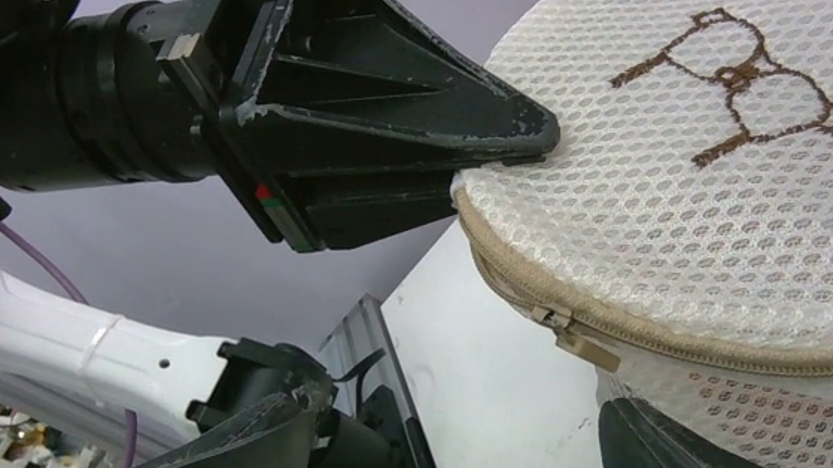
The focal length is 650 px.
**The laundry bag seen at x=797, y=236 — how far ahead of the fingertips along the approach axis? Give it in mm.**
18 mm

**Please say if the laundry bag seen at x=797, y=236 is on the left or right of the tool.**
right

